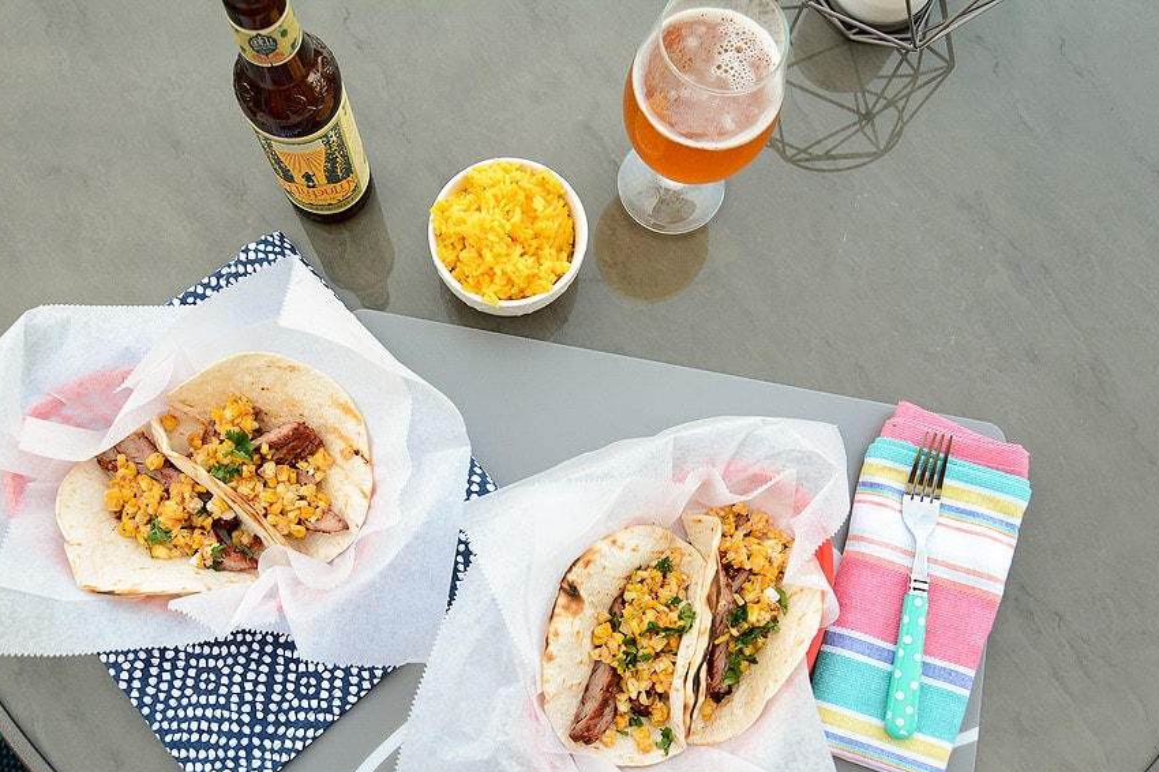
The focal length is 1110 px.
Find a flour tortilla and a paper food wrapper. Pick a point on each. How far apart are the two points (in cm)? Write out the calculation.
Flour tortilla: at (585, 617), depth ≈ 69.2 cm
Paper food wrapper: at (108, 401), depth ≈ 69.1 cm
Gap in the image plane ≈ 32.5 cm
Depth gap = 69.2 - 69.1 = 0.1 cm
Distance = sqrt(gap in the image plane^2 + depth gap^2) = sqrt(32.5^2 + 0.1^2) = 32.5 cm
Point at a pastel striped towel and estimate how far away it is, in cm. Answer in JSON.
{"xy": [951, 592], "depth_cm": 69.3}
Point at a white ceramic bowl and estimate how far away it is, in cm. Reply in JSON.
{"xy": [521, 302], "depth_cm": 68.4}
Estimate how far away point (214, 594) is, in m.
0.653
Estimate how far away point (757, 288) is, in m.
0.752
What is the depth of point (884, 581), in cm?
69.3
